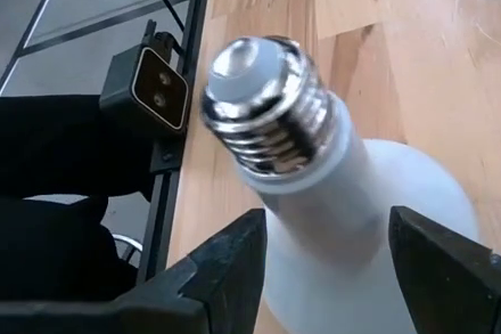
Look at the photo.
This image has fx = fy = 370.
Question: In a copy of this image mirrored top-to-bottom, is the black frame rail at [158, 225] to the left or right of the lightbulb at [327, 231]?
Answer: left

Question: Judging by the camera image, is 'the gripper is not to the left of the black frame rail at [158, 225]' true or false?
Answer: true

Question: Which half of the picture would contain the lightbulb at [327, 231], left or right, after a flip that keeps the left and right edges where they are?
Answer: right

